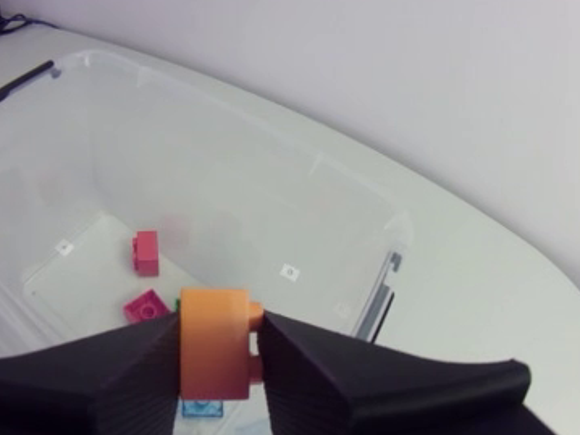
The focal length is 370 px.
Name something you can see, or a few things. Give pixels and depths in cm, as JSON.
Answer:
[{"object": "orange-red brick", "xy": [215, 343], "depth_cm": 8.9}]

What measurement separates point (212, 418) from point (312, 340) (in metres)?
0.25

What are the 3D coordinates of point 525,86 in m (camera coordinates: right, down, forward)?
(0.318, -0.168, 0.390)

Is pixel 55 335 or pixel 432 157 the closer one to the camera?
pixel 55 335

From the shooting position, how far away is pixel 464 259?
1.484 ft

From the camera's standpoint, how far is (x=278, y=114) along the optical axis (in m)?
0.54

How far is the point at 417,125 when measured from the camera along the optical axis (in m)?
0.50

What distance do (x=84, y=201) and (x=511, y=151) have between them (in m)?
0.55

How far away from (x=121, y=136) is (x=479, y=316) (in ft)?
1.43

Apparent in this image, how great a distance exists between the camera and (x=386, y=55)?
1.485ft

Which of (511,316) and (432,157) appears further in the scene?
(432,157)

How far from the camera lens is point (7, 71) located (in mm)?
481

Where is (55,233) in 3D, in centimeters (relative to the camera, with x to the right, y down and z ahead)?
(-22.9, 1.6, 30.9)

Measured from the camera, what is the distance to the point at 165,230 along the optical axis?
12.75 inches

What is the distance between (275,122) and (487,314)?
1.290ft

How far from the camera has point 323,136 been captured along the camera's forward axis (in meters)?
0.53

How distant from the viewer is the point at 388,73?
469 mm

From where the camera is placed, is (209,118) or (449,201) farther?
(449,201)
